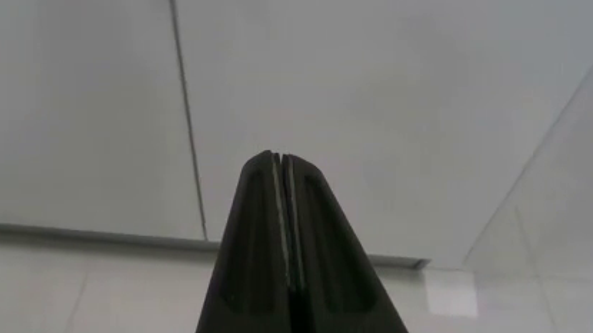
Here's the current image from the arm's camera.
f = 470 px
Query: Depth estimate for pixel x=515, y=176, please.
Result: 58.1 cm
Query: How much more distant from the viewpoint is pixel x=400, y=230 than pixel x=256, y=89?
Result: 18.3 cm
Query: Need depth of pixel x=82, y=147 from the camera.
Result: 56.3 cm
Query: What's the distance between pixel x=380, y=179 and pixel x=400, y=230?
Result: 11.7 cm
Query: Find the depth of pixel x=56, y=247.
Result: 78.3 cm
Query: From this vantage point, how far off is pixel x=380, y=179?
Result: 59.2 cm
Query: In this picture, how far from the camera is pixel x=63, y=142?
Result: 55.4 cm
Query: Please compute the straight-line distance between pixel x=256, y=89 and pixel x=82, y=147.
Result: 24.6 cm
